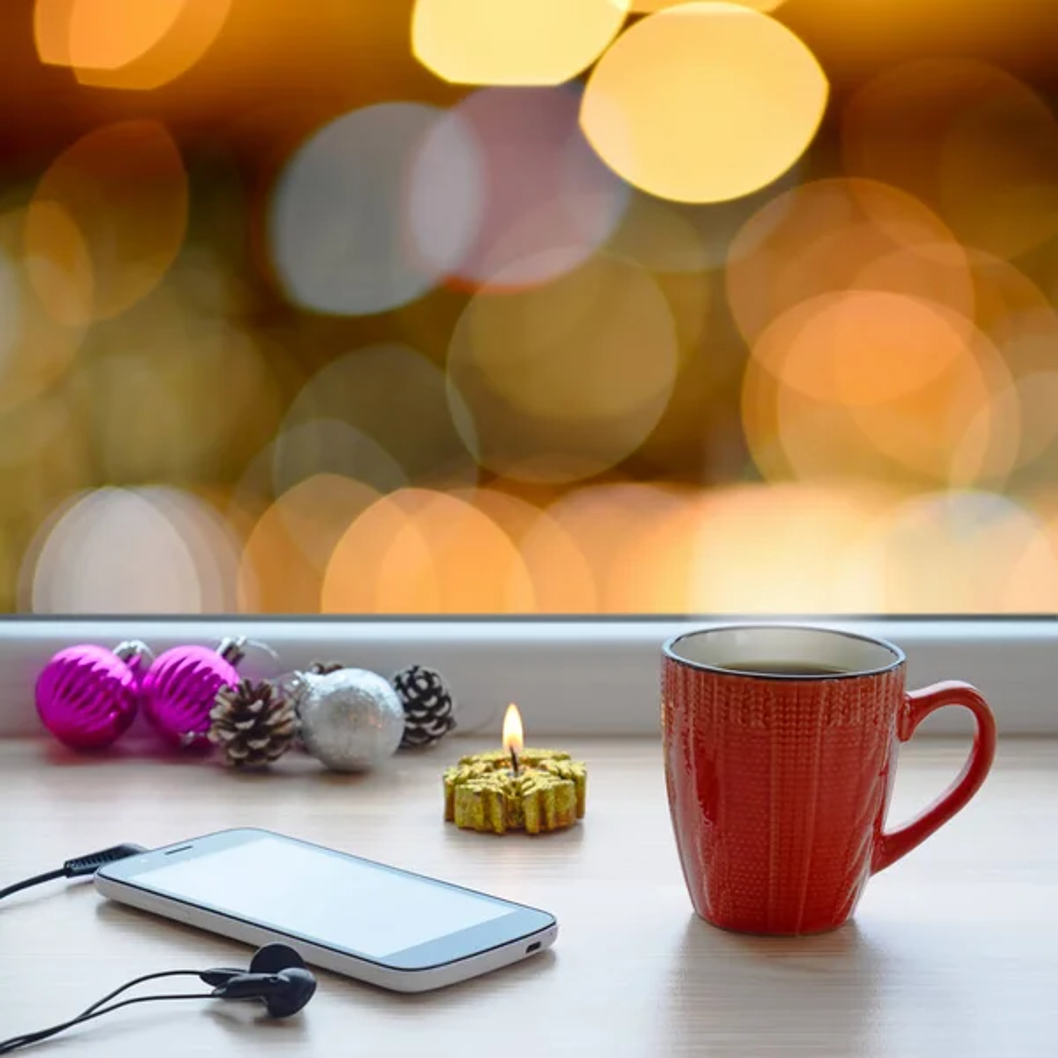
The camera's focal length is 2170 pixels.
Width of the lit candle at (515, 787) please. No need to be exact.
52 millimetres
How wide is the pink ornament at (90, 693) from the gripper's point of view? No need to be exact.
43 millimetres
Hey, which is nearer the camera, the silver glitter ornament at (350, 718) or the red ceramic mug at (796, 769)?
the red ceramic mug
Give me the width of the silver glitter ornament at (350, 718), please. No need to be exact.
49 millimetres
Any idea how wide the red ceramic mug at (796, 769) is? No need to be exact.
95 millimetres
Estimate the true distance between the white smartphone at (332, 907) and the black earbud at (267, 981). No need to be exact.
63 millimetres
